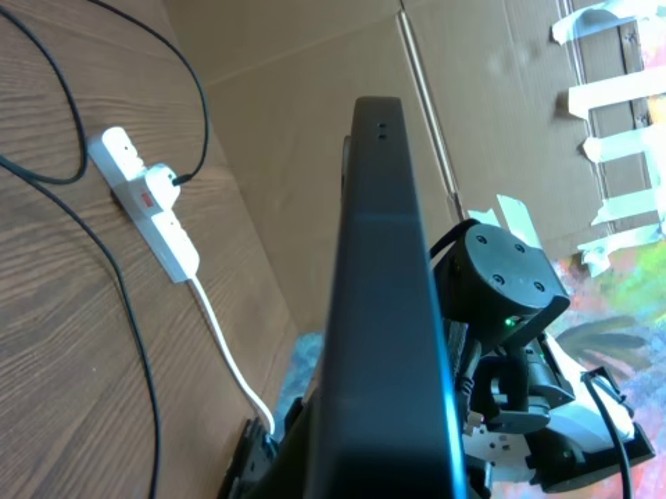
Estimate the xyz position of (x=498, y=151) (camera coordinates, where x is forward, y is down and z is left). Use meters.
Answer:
(0.940, -0.207, -0.351)

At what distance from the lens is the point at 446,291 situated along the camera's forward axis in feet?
0.776

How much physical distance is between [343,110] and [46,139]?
1.960 feet

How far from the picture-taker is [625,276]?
1007 millimetres

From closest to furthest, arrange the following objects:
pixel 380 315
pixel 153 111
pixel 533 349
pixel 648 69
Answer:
pixel 380 315
pixel 533 349
pixel 153 111
pixel 648 69

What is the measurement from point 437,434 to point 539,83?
1000 mm

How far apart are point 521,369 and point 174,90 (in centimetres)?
76.3

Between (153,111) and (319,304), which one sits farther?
(319,304)

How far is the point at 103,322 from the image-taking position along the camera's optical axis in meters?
0.450

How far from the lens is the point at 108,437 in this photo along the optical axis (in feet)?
1.338

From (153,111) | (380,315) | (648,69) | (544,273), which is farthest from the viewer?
(648,69)

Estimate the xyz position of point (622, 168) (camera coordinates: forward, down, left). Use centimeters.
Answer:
(93.4, -17.3, -61.7)

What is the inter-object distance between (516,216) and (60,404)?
896 millimetres

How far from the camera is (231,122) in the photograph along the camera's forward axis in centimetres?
96.3

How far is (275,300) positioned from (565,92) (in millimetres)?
742

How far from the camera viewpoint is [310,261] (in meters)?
1.040

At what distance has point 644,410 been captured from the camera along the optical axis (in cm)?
109.8

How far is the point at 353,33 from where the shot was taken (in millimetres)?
891

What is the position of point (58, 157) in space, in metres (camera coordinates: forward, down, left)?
(0.466, -0.094, 0.279)

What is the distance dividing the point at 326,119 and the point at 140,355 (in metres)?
0.627

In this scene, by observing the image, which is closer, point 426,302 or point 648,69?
point 426,302

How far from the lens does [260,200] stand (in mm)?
1007
